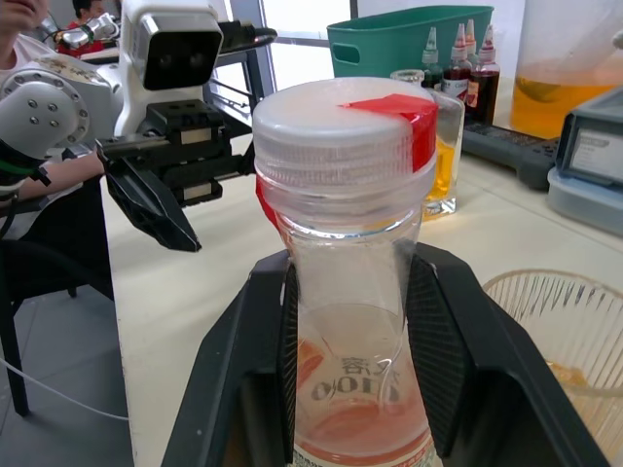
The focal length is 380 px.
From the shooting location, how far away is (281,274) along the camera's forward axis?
7.8cm

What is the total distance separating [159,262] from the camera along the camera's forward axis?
1.232ft

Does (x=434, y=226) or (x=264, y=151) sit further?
(x=434, y=226)

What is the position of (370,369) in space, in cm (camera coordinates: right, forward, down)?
(1.5, 9.8, 3.6)

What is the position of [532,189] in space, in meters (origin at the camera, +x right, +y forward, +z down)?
(0.243, 0.416, -0.045)

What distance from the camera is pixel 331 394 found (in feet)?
0.335

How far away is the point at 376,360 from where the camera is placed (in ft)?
0.317

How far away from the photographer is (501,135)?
18.79 inches

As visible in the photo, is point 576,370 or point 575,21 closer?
point 576,370

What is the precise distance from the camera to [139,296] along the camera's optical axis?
0.335 metres

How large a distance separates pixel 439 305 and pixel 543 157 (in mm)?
402

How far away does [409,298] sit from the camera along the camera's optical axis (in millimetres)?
89

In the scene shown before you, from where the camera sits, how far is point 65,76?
0.841ft

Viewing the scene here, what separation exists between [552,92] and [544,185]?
0.164 meters

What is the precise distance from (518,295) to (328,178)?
154 mm

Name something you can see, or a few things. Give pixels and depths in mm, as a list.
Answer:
- whitish cap (341, 131): 65 mm

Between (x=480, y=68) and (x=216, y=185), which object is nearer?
(x=216, y=185)

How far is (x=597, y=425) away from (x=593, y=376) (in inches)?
2.15
